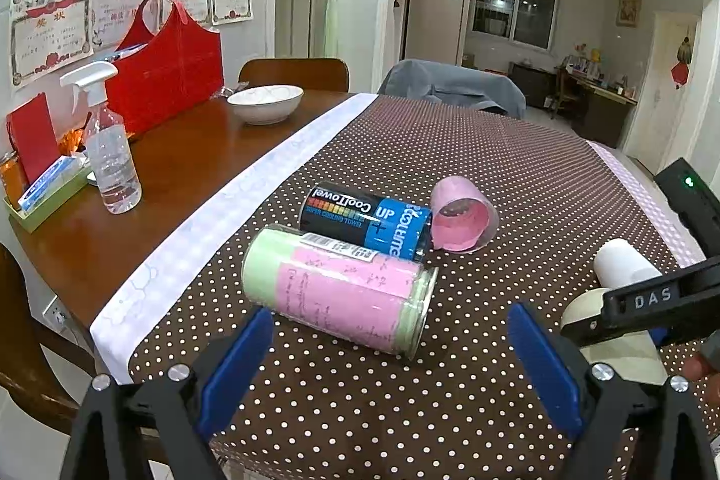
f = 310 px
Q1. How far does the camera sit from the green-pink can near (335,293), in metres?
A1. The green-pink can near (335,293) sits about 0.191 m away.

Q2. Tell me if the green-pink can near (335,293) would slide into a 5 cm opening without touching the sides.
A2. No.

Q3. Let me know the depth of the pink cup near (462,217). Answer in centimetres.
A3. 31.5 cm from the camera.

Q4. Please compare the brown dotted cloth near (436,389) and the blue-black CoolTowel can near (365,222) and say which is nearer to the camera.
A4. Pretty sure it's the brown dotted cloth.

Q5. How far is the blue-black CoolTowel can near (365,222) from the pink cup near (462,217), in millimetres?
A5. It comes to 113 mm.

